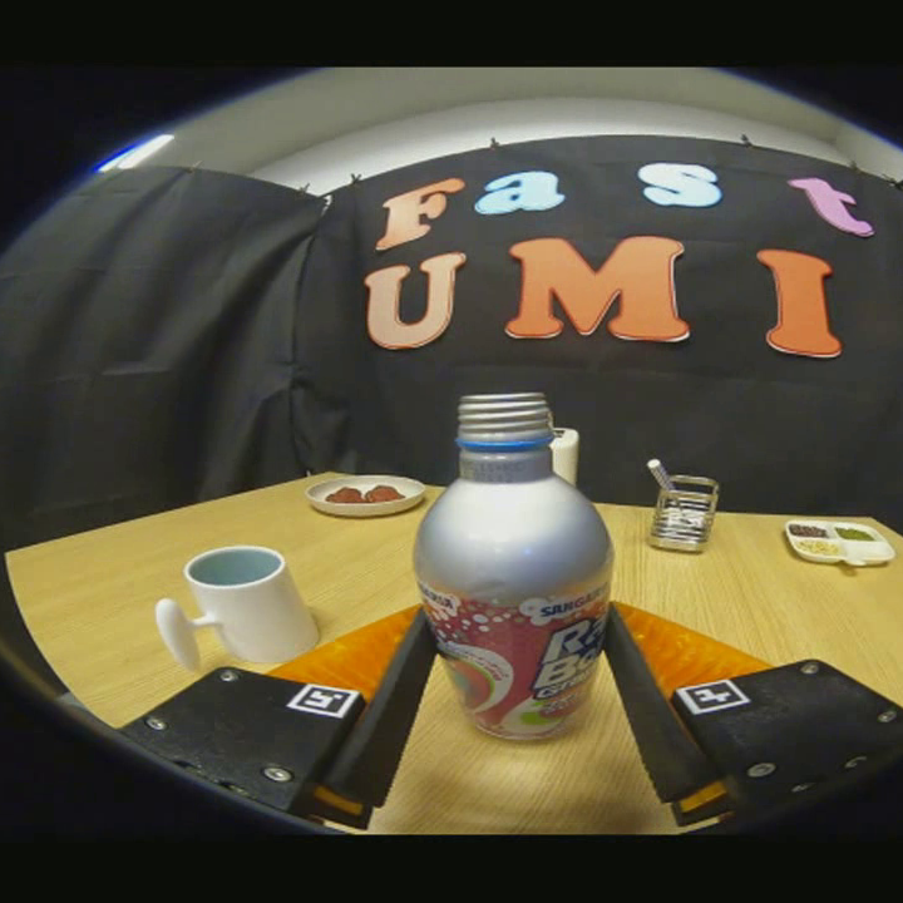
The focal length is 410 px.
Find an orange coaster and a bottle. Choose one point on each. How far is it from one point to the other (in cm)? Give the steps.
Orange coaster: at (345, 660), depth: about 10.2 cm
Bottle: at (514, 583), depth: about 10.3 cm
Gap across the image: about 5.8 cm
Depth gap = 10.3 - 10.2 = 0.1 cm
Straight-line distance = sqrt(gap across the image^2 + depth gap^2) = sqrt(5.8^2 + 0.1^2) = 5.8 cm
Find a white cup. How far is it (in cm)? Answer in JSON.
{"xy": [245, 605], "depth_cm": 22.7}
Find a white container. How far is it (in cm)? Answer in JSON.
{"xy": [566, 455], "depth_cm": 52.4}
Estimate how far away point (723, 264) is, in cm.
64.5
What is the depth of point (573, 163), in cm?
68.7
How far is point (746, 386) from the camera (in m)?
0.69
